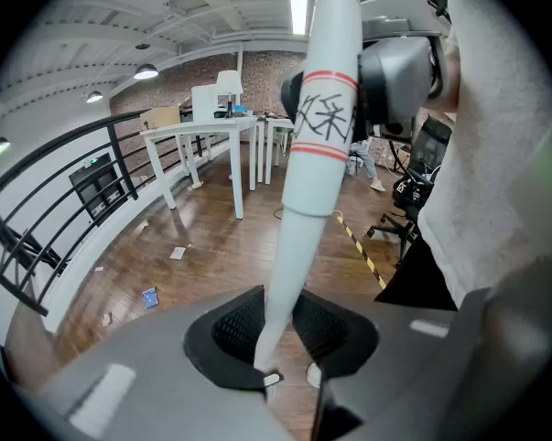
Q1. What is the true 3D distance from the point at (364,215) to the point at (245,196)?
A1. That's roughly 132.1 cm.

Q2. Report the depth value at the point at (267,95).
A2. I'd say 260.2 cm.

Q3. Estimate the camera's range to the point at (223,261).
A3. Approximately 85.8 cm.

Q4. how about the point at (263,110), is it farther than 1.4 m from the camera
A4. yes

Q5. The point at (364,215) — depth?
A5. Close to 136.9 cm.

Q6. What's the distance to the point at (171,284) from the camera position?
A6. That's 68.5 cm.

